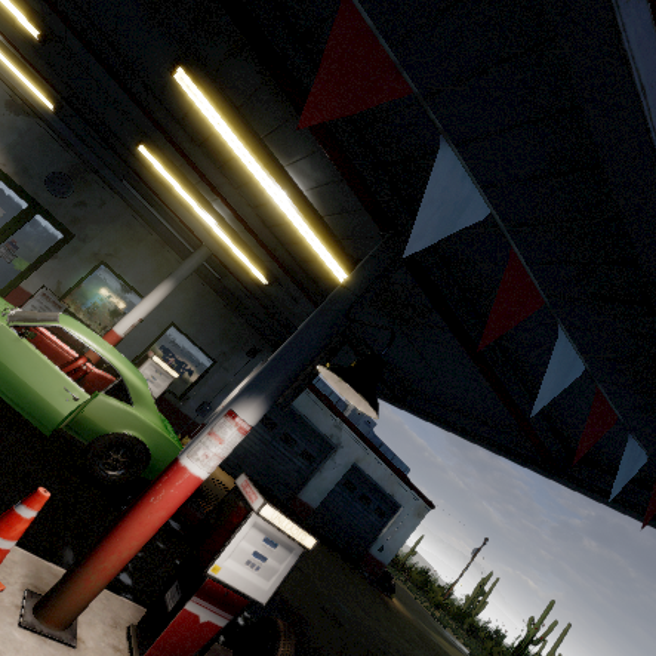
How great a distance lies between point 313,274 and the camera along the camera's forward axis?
294 inches

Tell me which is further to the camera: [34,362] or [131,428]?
[131,428]

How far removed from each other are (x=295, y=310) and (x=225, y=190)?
3676 mm

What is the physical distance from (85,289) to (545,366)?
486 inches

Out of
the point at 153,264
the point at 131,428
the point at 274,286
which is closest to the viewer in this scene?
the point at 131,428

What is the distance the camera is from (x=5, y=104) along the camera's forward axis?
40.5 ft

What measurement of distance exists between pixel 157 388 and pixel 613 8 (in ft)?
33.0

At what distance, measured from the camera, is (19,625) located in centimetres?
313

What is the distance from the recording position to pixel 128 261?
13.7m

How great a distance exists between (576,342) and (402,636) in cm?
1444

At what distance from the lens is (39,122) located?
12.6 meters

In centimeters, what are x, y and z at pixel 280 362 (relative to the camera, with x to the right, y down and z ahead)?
(-36, 28, 380)

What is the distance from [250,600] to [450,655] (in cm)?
2109

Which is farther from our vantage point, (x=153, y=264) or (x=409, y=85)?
(x=153, y=264)

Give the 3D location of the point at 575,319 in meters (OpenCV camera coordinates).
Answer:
(1.91, -0.07, 3.48)

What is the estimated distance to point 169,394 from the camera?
14426 mm

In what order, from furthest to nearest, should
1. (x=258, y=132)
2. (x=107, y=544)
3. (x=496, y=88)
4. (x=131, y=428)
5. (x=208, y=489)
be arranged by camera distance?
(x=208, y=489)
(x=131, y=428)
(x=258, y=132)
(x=107, y=544)
(x=496, y=88)

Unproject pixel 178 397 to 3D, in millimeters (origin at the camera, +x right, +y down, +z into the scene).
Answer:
(-4363, 2121, 14547)

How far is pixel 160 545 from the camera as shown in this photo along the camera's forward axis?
6.57 meters

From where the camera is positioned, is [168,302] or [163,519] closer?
[163,519]

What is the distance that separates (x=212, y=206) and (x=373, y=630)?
10817 millimetres

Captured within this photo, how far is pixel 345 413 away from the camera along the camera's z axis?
1935cm

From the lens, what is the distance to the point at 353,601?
13.0 metres
